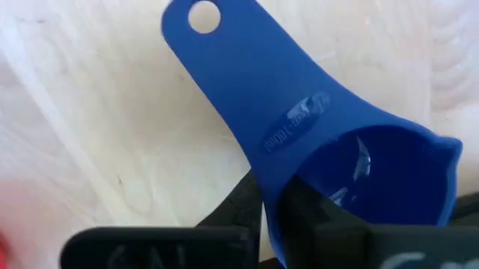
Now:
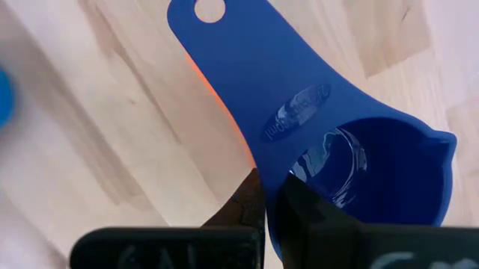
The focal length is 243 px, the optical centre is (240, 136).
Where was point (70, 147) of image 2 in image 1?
out of view
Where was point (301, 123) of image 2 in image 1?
moved
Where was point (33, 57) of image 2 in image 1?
out of view
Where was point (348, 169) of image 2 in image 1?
moved
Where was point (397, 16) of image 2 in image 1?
out of view
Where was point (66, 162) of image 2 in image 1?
out of view
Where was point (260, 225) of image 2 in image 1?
on the gripper
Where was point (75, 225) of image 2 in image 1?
out of view
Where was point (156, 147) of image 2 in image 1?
out of view
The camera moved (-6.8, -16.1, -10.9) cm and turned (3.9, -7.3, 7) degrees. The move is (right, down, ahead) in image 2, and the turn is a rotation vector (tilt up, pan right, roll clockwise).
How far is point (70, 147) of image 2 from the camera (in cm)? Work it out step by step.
Match in image 1: out of view, so can't triangulate
Estimated depth ≈ 17.8 cm
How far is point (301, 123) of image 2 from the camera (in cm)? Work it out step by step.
Match in image 1: it moved, so can't triangulate
Estimated depth ≈ 8.4 cm
